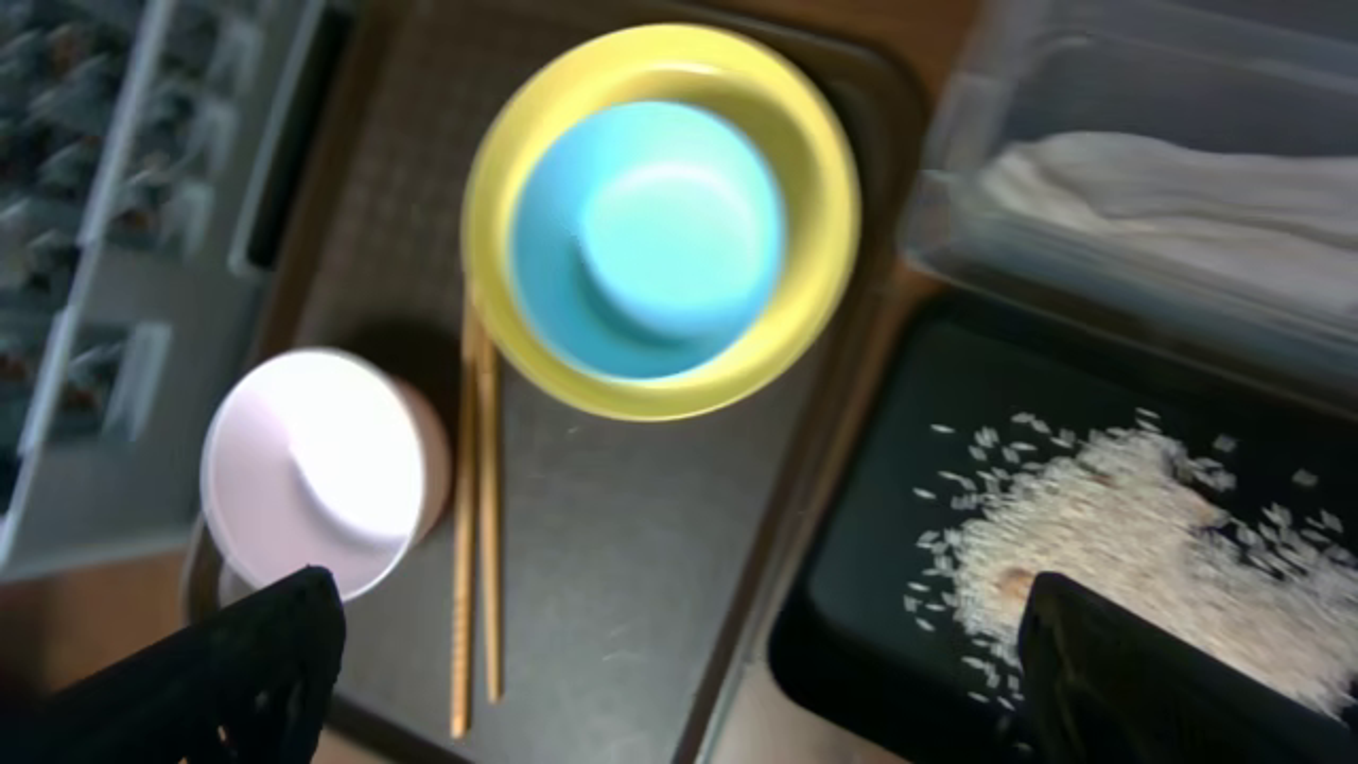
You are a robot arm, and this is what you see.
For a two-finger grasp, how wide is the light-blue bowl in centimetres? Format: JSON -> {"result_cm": 11.9}
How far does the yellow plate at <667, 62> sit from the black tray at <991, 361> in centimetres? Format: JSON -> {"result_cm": 20.7}
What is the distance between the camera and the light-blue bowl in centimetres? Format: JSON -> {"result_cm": 33.8}
